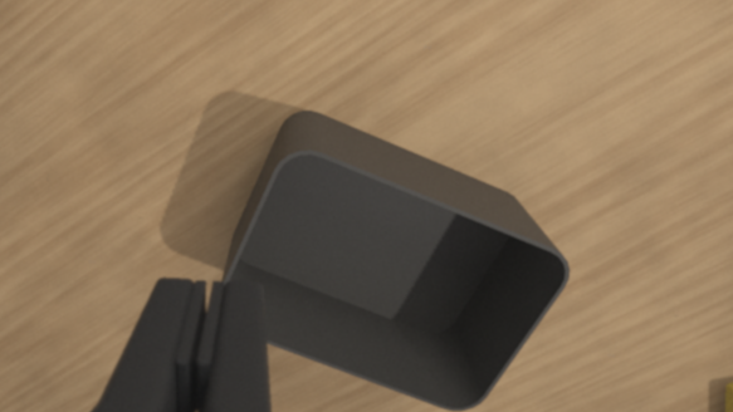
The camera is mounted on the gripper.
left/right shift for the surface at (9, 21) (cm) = left by 16
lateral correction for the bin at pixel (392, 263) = right
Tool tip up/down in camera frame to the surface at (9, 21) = up
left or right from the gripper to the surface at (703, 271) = right
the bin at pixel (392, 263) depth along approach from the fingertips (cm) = 27
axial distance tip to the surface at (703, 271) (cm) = 26
